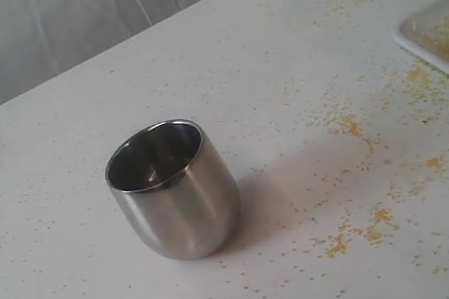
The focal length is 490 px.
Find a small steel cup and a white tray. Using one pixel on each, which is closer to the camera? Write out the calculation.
Small steel cup: pixel (171, 183), depth ≈ 27.8 cm
White tray: pixel (422, 22), depth ≈ 43.4 cm
Depths: 27.8 < 43.4
Closer: small steel cup
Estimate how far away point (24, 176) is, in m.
0.510
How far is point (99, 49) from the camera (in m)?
0.742
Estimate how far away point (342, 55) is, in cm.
44.4
